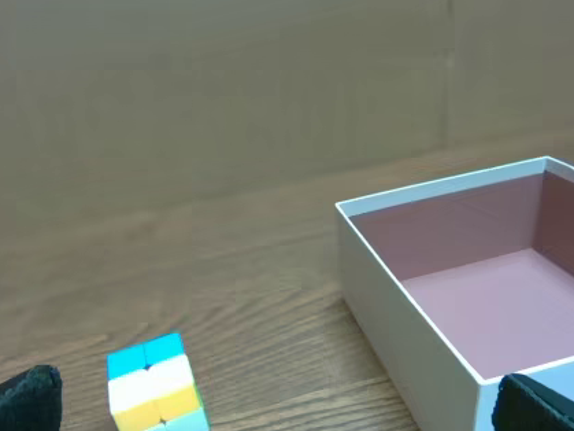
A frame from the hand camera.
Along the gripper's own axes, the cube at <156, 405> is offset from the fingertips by 2.9 in to the left, 5.3 in down and 4.6 in forward.
